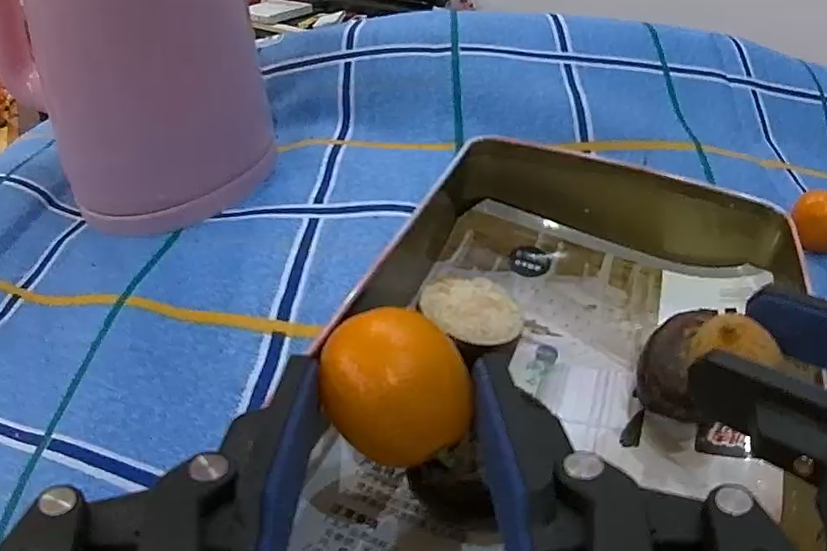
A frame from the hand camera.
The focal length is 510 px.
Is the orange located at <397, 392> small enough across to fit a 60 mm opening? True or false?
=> True.
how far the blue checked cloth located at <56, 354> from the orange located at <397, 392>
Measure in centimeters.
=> 17.0 cm.
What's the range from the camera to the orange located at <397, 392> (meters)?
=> 0.109 m.
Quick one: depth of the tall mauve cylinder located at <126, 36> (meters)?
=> 0.208 m.
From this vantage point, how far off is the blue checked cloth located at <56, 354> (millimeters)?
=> 187 mm.
